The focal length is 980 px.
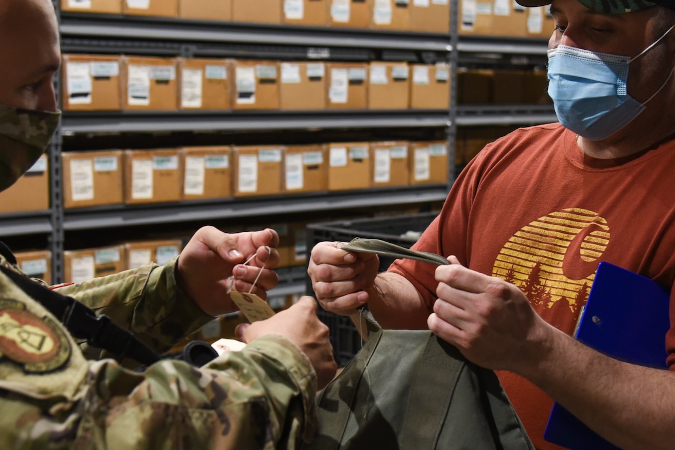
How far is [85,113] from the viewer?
14.1 feet

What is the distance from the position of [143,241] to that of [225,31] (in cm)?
115

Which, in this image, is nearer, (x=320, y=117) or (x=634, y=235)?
(x=634, y=235)

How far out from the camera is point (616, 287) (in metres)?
1.26

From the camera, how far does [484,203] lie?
1.60 meters

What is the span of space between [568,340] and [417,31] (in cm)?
470

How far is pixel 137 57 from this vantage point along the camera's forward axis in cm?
447

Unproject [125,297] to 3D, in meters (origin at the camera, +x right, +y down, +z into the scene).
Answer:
(-0.31, 0.11, 1.44)

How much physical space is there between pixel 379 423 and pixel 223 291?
37cm

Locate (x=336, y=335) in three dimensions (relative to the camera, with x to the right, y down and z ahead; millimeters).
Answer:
(-4, 364, 3226)

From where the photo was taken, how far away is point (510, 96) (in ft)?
21.8

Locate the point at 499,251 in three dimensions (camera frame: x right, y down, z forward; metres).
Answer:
(0.25, 0.04, 1.52)

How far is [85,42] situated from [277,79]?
120 cm

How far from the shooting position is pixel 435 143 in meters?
5.86

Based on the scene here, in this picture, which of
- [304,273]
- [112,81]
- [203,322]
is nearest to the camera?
[203,322]

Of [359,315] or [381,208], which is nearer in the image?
[359,315]

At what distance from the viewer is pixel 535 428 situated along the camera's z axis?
55.3 inches

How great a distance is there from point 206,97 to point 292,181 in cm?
68

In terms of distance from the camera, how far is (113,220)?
4.45 m

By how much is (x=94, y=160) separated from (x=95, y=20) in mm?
620

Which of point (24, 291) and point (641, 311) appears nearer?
point (24, 291)

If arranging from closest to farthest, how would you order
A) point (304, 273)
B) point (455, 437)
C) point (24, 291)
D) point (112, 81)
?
1. point (24, 291)
2. point (455, 437)
3. point (112, 81)
4. point (304, 273)

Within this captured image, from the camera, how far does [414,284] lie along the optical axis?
65.4 inches
